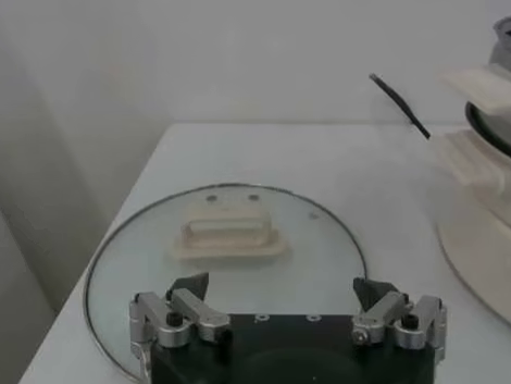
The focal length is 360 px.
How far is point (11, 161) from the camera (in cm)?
69.3
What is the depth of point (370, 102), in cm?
63.9
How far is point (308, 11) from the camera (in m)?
0.552
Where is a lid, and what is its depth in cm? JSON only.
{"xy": [229, 247], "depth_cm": 34.8}
